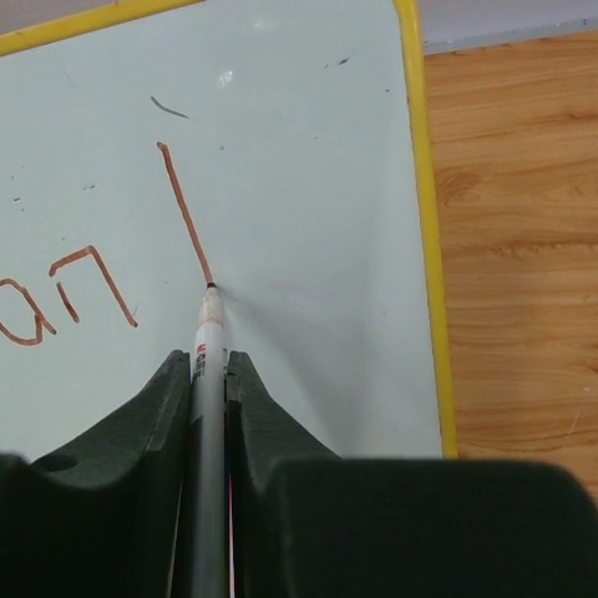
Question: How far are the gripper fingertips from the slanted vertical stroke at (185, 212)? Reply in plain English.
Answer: The fingertips are 5.9 centimetres from the slanted vertical stroke at (185, 212).

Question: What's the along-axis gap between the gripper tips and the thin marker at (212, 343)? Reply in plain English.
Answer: Around 0.6 centimetres forward.

